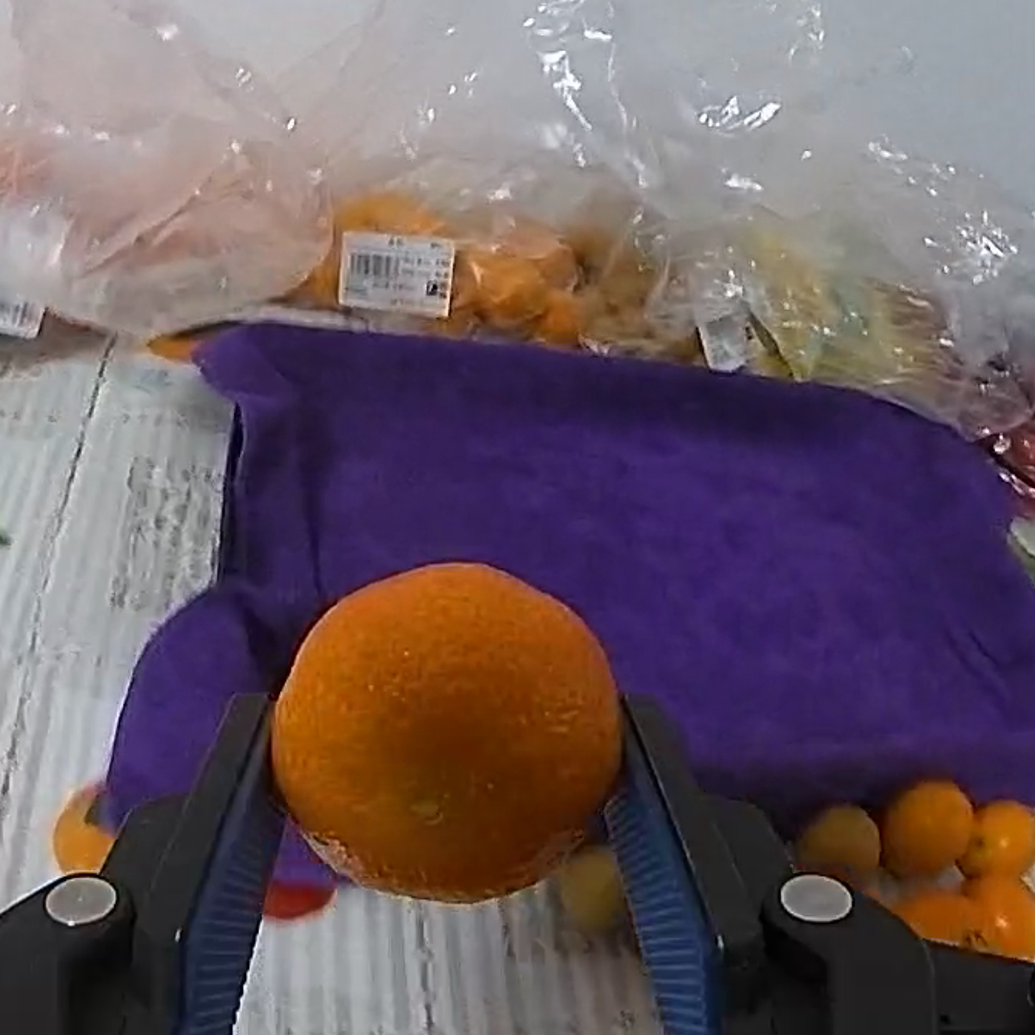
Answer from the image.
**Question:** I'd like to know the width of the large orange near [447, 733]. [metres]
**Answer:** Best guess: 0.037 metres.

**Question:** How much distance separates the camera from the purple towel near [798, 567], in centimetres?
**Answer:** About 37.8 centimetres from the camera.

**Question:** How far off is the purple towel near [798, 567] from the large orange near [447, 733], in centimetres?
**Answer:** About 31.9 centimetres apart.

